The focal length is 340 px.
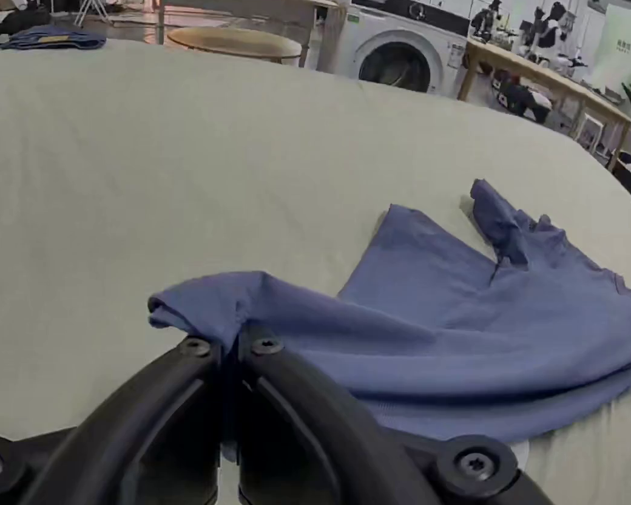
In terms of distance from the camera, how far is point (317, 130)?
1.912ft

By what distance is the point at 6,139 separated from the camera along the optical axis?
1.028 feet

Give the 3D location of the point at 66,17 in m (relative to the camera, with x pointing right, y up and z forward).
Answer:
(-3.353, 3.182, 3.089)

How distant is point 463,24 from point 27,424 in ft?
5.875

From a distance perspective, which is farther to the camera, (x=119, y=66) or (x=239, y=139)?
(x=119, y=66)

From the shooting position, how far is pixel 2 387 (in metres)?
0.164

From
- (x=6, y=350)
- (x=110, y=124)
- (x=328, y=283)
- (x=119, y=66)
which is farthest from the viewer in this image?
(x=119, y=66)

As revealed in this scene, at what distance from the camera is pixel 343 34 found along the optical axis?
1264 millimetres

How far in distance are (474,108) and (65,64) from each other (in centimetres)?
119.0

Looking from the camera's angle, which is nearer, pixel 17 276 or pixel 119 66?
pixel 17 276

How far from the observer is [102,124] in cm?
40.3

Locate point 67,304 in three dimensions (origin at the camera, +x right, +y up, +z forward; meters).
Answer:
(-0.190, -0.052, 0.227)

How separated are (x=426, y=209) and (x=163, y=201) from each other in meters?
0.352

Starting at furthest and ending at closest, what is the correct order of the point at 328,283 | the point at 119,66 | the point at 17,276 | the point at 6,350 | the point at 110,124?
the point at 119,66 > the point at 110,124 > the point at 328,283 > the point at 17,276 > the point at 6,350

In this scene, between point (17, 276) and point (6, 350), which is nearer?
point (6, 350)

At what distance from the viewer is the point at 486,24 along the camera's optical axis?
521.5cm

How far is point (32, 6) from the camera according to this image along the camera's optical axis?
188.9cm

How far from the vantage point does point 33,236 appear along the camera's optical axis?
0.250 metres

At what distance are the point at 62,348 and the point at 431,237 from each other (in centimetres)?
39.9

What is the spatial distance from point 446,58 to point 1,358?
173.6cm

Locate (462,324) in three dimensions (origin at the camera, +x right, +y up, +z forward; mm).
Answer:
(125, -64, 282)

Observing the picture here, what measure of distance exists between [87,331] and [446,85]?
1702 millimetres

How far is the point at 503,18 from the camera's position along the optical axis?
5.184 m
